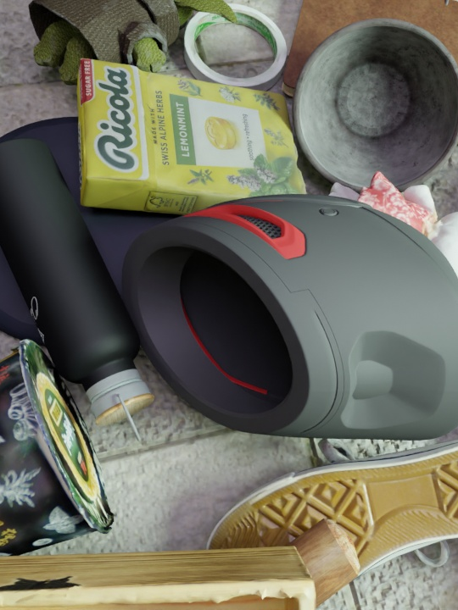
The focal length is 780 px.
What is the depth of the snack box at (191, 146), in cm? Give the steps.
Endpoints: (78, 132), (297, 149)
Physical size ≈ 17.7 cm
Size in the image = √((297 − 78)² + (149 − 132)²) = 220 px
Depth = focal length × physical size ÷ size in the image = 780 × 17.7 ÷ 220 = 62.8 cm
